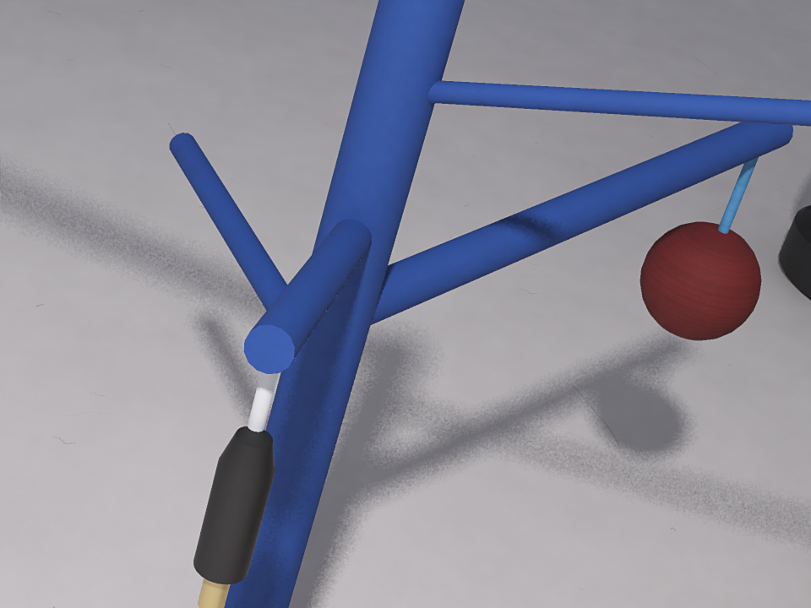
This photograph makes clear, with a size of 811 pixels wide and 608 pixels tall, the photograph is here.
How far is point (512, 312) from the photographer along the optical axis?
783 mm

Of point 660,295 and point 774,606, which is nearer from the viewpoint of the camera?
point 660,295

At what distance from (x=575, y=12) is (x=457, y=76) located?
0.307 metres

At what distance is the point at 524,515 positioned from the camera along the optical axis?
24.29 inches

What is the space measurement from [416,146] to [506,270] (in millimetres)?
494

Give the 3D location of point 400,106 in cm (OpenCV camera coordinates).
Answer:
(-0.1, -4.4, 32.9)

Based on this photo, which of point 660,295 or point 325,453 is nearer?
point 325,453

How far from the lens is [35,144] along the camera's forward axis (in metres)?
0.810

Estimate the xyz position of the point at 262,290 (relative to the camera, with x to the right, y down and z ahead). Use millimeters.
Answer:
(-38, -4, 394)

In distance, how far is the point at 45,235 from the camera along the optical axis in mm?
722

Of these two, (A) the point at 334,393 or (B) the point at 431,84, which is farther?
(A) the point at 334,393

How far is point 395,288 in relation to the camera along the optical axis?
368 mm

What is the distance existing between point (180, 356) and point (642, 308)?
294 millimetres

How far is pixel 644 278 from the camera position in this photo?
487mm

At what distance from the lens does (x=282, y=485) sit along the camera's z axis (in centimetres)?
37.6

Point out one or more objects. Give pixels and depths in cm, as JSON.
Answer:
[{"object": "plug", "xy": [234, 514], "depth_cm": 28.2}]

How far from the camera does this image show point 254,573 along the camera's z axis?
0.390 meters
